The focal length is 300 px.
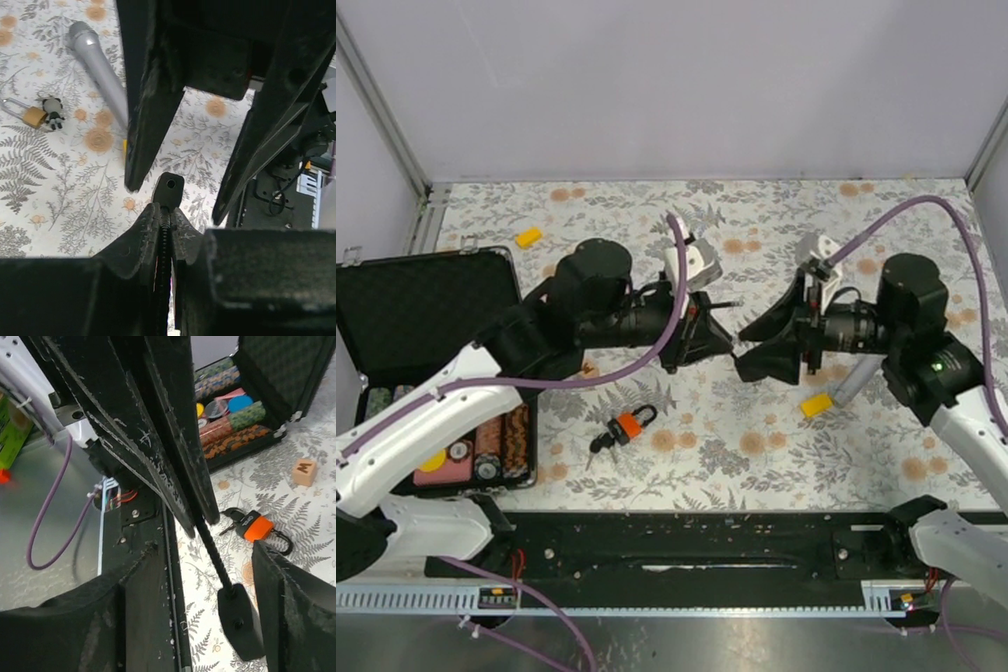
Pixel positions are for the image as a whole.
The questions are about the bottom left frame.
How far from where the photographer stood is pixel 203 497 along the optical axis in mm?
134

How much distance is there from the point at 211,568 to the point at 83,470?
16.31 inches

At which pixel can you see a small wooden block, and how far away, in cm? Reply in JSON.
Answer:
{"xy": [305, 471], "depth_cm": 44.6}

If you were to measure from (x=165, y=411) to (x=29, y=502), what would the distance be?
70.3 centimetres

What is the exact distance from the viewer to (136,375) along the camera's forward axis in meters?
0.121

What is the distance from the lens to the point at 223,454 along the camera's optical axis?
0.533m

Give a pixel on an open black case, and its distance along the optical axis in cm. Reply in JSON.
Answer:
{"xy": [279, 378], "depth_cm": 54.5}

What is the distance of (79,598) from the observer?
3.13 inches

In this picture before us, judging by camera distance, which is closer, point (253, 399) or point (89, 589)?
point (89, 589)

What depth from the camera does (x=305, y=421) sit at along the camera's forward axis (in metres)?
0.537

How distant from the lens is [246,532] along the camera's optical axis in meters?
0.444

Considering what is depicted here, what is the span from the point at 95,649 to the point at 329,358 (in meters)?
0.498

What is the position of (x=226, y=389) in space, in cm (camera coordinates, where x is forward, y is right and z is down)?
(64.6, 12.9, -24.8)

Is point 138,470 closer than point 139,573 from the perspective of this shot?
No

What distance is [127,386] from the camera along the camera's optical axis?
11.5 centimetres

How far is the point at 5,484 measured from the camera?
83.3 centimetres

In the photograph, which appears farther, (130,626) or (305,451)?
(305,451)

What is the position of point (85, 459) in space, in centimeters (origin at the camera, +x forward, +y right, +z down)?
(75.0, -19.3, -10.5)

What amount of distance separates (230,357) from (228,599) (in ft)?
2.123
